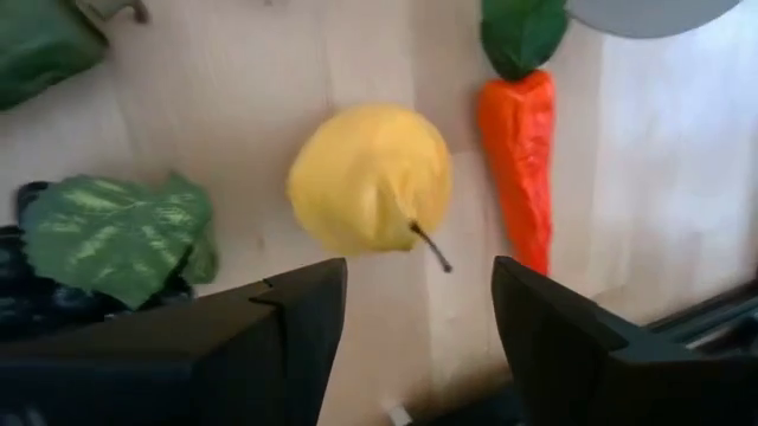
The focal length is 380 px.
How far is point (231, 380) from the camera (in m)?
0.047
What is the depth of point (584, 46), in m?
0.253
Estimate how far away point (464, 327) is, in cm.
28.3
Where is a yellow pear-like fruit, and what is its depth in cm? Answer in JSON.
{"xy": [370, 178], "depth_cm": 14.6}
